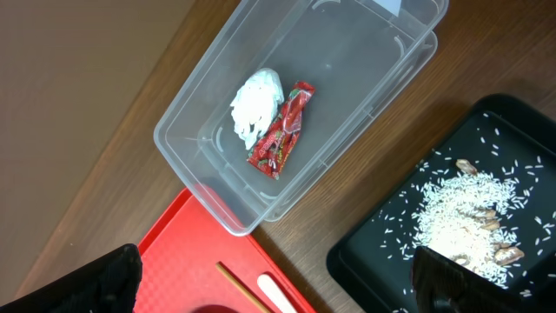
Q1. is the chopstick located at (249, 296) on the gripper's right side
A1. No

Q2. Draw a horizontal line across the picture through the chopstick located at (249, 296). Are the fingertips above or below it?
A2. Above

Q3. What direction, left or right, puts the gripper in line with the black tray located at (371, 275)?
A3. right

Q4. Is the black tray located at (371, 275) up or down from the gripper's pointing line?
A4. down

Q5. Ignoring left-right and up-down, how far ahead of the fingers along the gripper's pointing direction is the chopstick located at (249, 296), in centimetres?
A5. 21.7

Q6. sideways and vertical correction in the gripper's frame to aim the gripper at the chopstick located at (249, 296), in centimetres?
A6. 3.9 left, 28.7 down

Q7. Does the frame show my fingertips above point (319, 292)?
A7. Yes

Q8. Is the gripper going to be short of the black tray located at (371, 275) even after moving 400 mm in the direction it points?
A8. No

